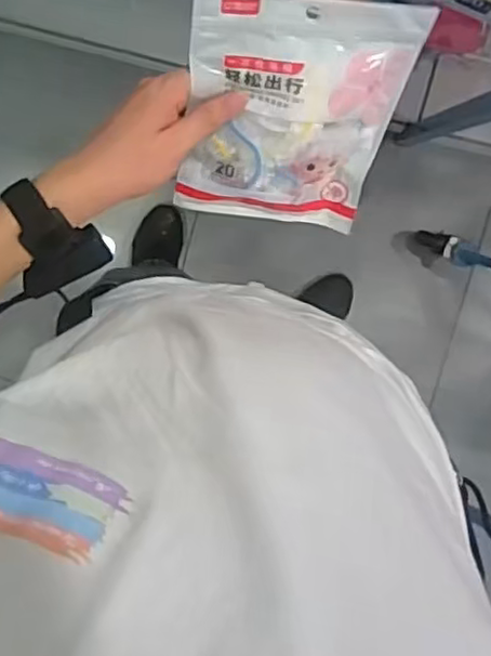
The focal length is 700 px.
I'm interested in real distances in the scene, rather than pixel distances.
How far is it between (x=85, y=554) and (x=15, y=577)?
0.086 feet

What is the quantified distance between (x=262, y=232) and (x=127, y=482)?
4.451 ft

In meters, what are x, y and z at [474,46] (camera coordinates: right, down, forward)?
(0.404, -0.506, 1.253)

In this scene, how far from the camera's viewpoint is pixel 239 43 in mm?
475

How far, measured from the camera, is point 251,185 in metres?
0.57

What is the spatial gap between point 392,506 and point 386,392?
147 mm

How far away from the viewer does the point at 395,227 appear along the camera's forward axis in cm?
165.5

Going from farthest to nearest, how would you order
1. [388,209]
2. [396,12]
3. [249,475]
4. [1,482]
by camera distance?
[388,209] > [396,12] > [249,475] > [1,482]

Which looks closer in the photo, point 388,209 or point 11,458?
point 11,458

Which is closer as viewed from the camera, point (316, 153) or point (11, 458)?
point (11, 458)

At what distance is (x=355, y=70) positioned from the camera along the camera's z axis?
1.604ft

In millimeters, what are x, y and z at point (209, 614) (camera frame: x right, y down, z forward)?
(-14, 97, 255)

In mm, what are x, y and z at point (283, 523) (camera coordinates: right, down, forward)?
(15, 80, 310)

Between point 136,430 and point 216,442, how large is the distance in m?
0.04

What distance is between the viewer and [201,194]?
595mm

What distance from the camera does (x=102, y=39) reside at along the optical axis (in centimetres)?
145.5

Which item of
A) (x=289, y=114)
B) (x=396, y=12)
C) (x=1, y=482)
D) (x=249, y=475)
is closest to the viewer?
(x=1, y=482)

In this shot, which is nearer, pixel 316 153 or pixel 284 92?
pixel 284 92

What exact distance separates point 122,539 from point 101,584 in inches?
0.90

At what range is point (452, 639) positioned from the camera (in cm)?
31.7

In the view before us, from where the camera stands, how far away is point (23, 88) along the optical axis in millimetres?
1543

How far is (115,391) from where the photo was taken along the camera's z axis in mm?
394

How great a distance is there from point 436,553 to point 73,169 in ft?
1.08
